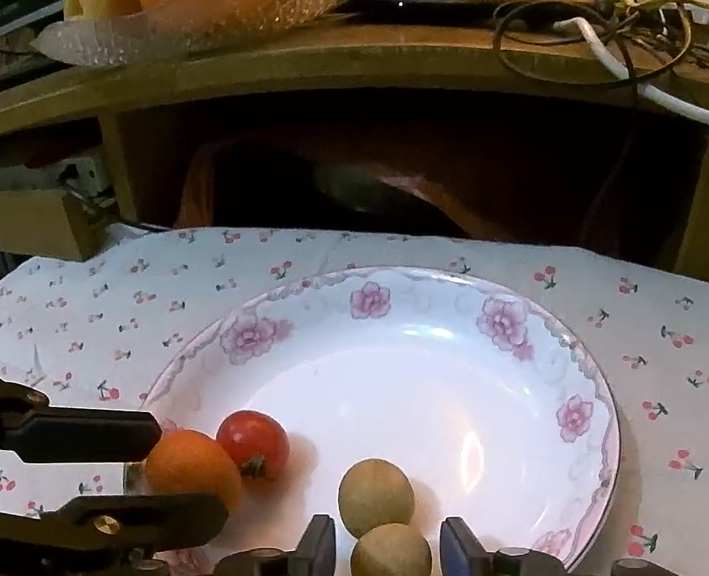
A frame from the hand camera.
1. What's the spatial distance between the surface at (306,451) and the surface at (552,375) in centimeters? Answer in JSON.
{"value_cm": 10.3}
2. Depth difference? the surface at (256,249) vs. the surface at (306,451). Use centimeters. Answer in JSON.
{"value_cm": 14.9}
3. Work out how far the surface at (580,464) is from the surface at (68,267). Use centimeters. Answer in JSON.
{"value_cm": 38.2}
